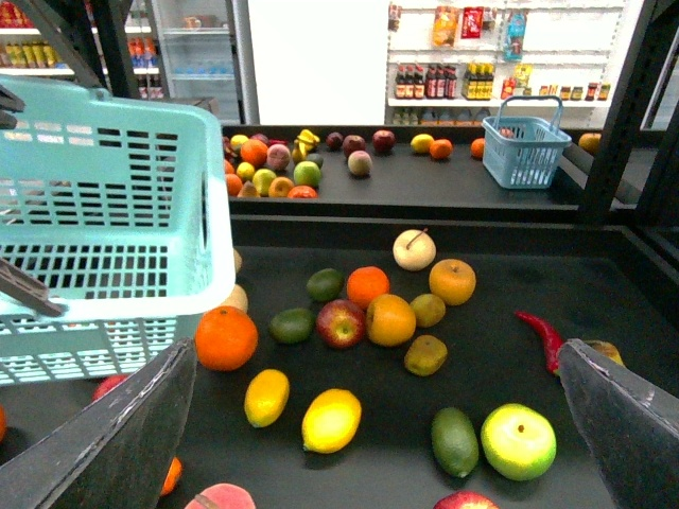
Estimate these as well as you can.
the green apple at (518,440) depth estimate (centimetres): 49.5
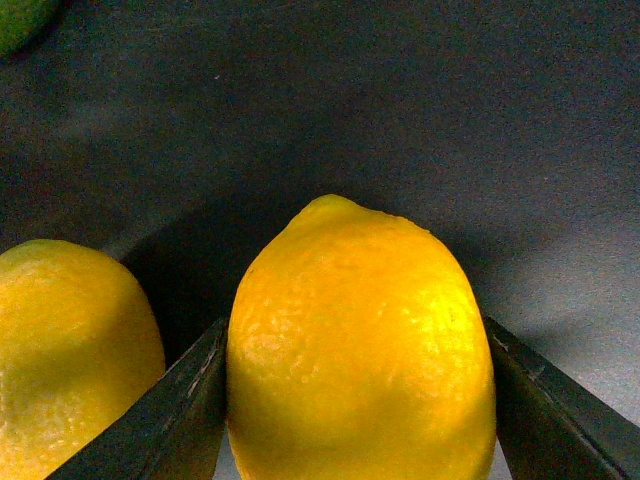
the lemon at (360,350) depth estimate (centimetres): 7.3
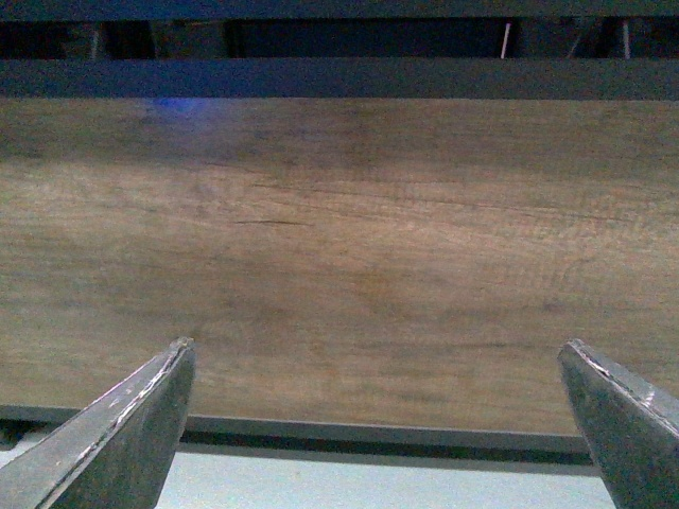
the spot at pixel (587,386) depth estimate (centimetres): 9.1
